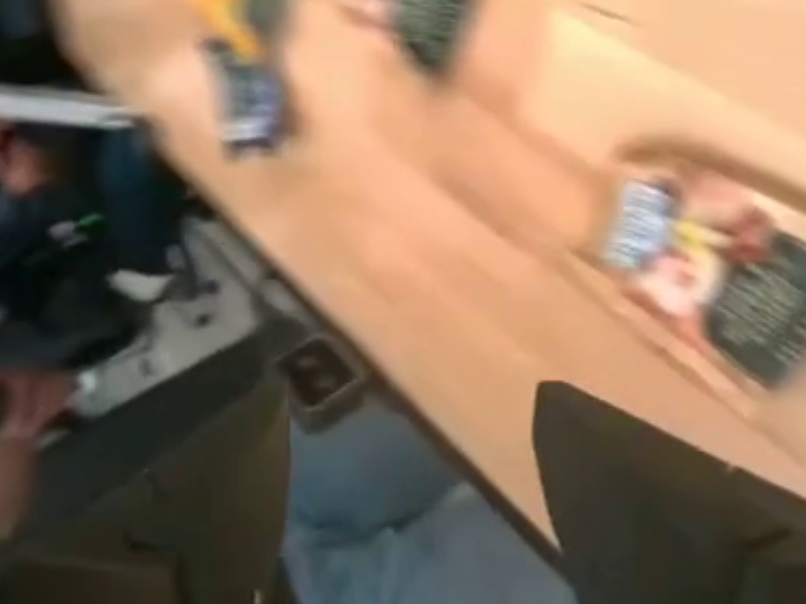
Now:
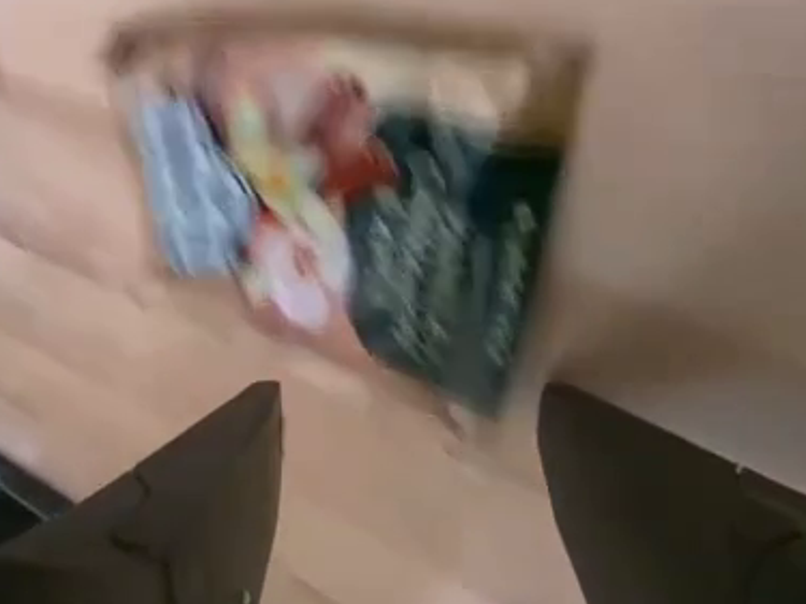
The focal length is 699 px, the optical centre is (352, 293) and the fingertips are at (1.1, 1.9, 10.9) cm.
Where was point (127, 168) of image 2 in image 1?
[594, 204]
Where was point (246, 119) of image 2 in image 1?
[692, 209]
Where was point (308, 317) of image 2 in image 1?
[671, 306]
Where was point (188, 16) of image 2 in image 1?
[684, 155]
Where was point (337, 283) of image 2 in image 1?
[702, 297]
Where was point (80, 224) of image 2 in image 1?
[521, 212]
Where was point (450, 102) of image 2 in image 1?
out of view
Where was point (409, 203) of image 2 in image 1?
[767, 276]
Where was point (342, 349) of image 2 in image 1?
[686, 327]
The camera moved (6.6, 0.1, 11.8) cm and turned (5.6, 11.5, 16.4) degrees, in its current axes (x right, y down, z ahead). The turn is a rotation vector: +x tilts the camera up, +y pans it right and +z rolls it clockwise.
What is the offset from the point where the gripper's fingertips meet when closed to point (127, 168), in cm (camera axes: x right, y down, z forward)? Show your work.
In image 1: (594, 204)
Lens distortion: small
Corrected for the turn = (594, 204) rotated by (-5.6, -11.5, -16.4) degrees = (422, 233)
Shift in x = 422 - 127 = 295 px
Pixels from centre = 422 - 352 = 70 px
Depth = (focal length × move right - pixels from centre × move ahead) / shift = (699 × 6.6 - 70 × 11.8) / 295 = (4613.4 - 826) / 295 = 3787.4 / 295 = 12.8 cm
Right of the camera = (x - centre x) × depth / focal length = (127 - 352) × 12.8 / 699 = -4.1 cm
Down from the camera = (y - centre y) × depth / focal length = (168 - 293) × 12.8 / 699 = -2.3 cm
From the fingertips = (right, down, depth) - fingertips = (-4.1, -2.3, 12.8) - (1.1, 1.9, 10.9) = (-5.2, -4.2, 1.9) cm
Between the fingers? no
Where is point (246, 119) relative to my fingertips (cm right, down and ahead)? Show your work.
In image 1: (692, 209)
Lens distortion: small
Corrected for the turn = (692, 209) rotated by (-5.6, -11.5, -16.4) degrees = (506, 214)
Shift in x = 506 - 246 = 260 px
Pixels from centre = 506 - 352 = 154 px
Depth = (focal length × move right - pixels from centre × move ahead) / shift = (699 × 6.6 - 154 × 11.8) / 260 = (4613.4 - 1817.2) / 260 = 2796.2 / 260 = 10.8 cm
Right of the camera = (x - centre x) × depth / focal length = (246 - 352) × 10.8 / 699 = -1.6 cm
Down from the camera = (y - centre y) × depth / focal length = (119 - 293) × 10.8 / 699 = -2.7 cm
From the fingertips = (right, down, depth) - fingertips = (-1.6, -2.7, 10.8) - (1.1, 1.9, 10.9) = (-2.7, -4.6, -0.1) cm
Between the fingers? no
